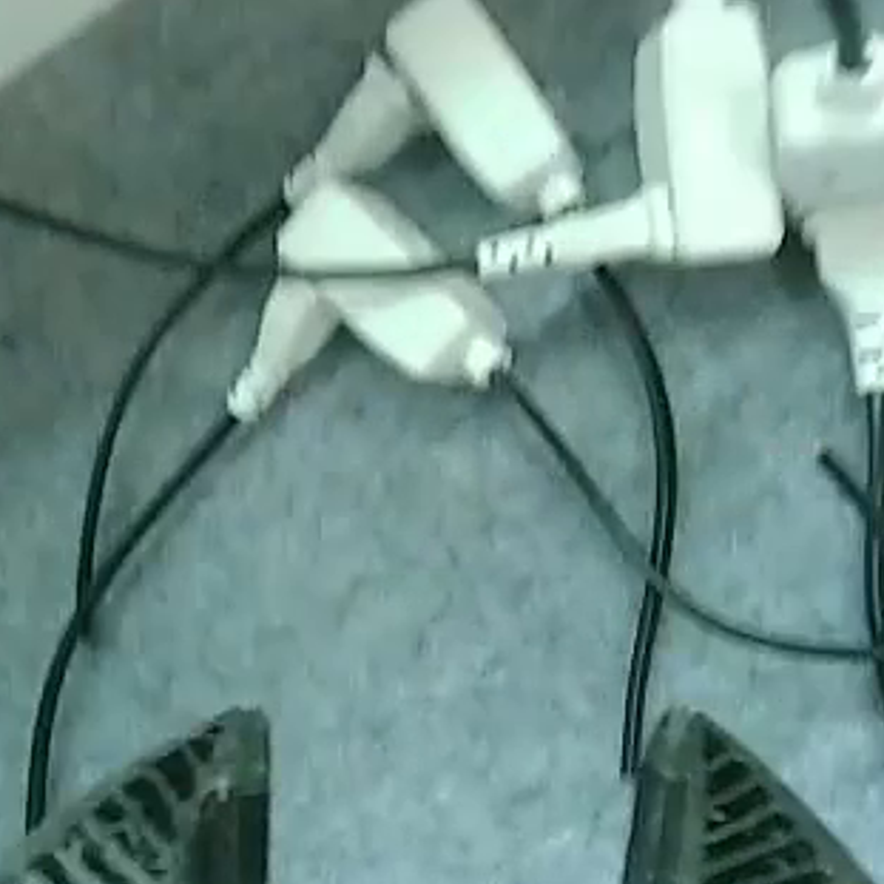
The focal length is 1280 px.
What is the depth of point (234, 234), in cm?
32.7
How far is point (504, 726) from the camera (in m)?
0.284
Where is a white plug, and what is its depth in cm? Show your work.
Location: (859, 135)
Edges: (855, 71), (878, 394)
Apparent size = √((878 − 855)² + (394 − 71)²) = 324 px
Physical size ≈ 6.4 cm
Distance = focal length × physical size / apparent size = 1280 × 6.4 / 324 = 25.3 cm
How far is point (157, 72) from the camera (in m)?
0.345
